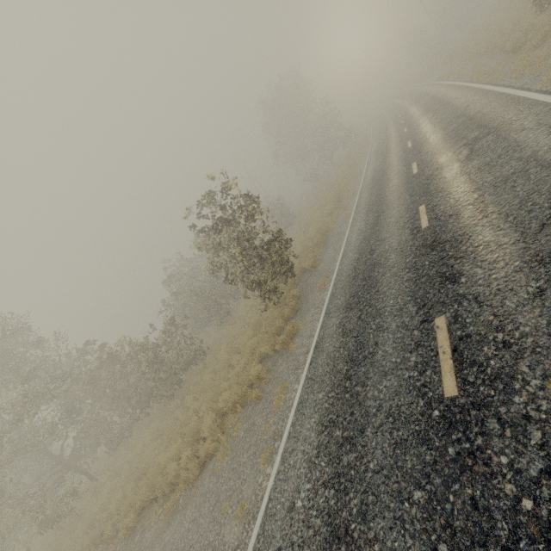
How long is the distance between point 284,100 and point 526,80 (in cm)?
3051

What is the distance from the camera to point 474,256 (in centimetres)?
512

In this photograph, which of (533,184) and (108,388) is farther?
(108,388)

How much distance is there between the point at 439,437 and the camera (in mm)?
3361

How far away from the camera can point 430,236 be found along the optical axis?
6.78 metres

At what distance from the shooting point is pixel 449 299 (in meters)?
4.83

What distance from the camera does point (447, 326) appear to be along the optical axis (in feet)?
14.6

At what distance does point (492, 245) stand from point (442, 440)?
3563 millimetres

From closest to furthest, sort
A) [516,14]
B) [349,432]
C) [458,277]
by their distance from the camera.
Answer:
[349,432] < [458,277] < [516,14]

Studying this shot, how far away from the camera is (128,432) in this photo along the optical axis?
60.1ft

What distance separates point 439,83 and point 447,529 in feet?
98.9

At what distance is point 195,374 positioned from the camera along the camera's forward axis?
1655cm

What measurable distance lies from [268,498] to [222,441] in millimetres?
3839

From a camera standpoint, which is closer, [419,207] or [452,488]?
[452,488]

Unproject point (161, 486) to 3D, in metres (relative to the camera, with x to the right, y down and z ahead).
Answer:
(-3.73, 6.90, 9.00)

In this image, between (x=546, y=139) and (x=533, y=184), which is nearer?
(x=533, y=184)

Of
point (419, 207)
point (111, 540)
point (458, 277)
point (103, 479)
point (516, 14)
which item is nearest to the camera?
point (458, 277)

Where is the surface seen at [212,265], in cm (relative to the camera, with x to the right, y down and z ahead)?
(-258, -40, 1122)

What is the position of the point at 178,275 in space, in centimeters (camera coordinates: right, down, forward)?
(-911, -4, 2592)

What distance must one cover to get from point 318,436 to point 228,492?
305 cm

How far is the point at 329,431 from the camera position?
4898mm
